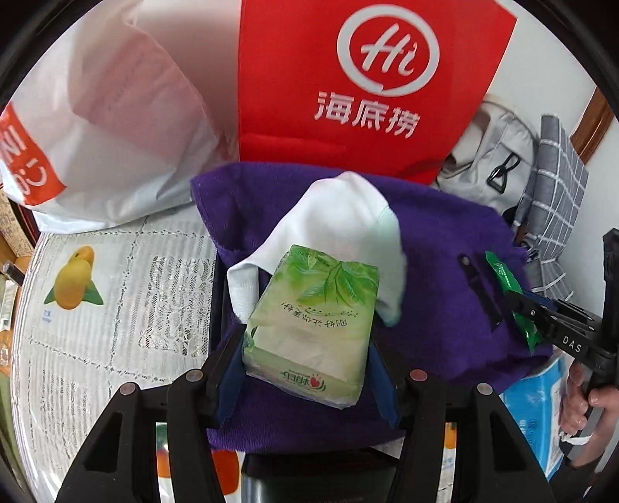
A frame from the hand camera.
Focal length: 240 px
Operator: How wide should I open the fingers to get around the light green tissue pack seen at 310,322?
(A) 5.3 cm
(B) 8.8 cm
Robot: (A) 5.3 cm
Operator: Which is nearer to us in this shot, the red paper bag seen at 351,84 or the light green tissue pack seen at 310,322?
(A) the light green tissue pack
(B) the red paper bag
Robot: (A) the light green tissue pack
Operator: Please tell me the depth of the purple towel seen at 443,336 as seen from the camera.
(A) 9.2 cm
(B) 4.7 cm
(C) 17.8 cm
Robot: (C) 17.8 cm
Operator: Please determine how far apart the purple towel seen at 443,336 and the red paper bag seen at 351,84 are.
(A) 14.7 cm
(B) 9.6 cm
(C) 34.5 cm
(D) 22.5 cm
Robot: (D) 22.5 cm
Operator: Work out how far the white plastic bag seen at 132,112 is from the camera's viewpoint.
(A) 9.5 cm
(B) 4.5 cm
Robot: (A) 9.5 cm
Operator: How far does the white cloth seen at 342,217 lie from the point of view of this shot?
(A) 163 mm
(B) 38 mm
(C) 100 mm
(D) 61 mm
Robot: (A) 163 mm
